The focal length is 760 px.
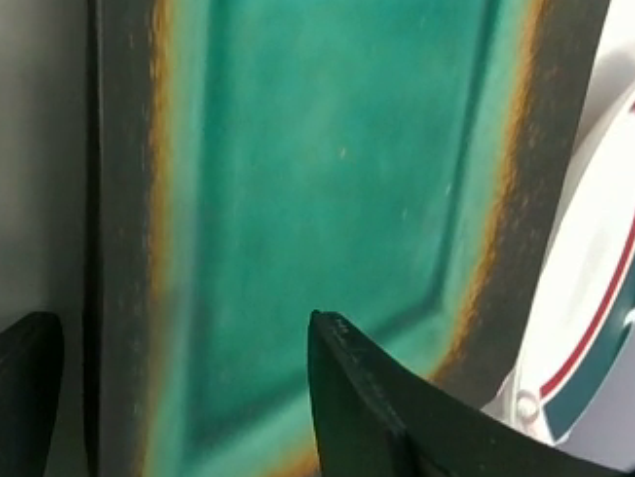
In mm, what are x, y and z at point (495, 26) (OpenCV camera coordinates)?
(50, -60, 224)

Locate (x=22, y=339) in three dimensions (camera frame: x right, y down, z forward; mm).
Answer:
(-49, 17, 122)

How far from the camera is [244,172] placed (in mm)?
158

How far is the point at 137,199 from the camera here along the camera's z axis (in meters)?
0.13

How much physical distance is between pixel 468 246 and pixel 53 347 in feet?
0.51

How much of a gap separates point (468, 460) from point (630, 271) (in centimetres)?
39.2

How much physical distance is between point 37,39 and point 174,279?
5.3cm

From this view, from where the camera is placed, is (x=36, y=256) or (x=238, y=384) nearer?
(x=36, y=256)

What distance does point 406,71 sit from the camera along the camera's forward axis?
195 millimetres

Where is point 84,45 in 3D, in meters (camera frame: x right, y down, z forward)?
(-0.042, -0.035, 0.132)

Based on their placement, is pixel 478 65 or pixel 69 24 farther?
pixel 478 65

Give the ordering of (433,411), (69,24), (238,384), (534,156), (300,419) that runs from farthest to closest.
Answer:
(534,156) → (300,419) → (238,384) → (69,24) → (433,411)

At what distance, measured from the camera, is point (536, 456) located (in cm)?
8.1

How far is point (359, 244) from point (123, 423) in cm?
8.3

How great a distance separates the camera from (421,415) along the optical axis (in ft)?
0.31

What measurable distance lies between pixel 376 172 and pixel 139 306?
81 millimetres

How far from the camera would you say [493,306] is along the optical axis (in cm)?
29.3

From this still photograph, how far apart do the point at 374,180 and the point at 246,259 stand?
0.159 ft

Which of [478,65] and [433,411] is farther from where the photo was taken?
[478,65]

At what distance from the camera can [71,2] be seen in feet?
0.42

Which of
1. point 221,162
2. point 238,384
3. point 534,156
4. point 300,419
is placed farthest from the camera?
point 534,156

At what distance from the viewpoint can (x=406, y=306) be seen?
23.8 cm

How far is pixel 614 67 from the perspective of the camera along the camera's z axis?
35.3 cm
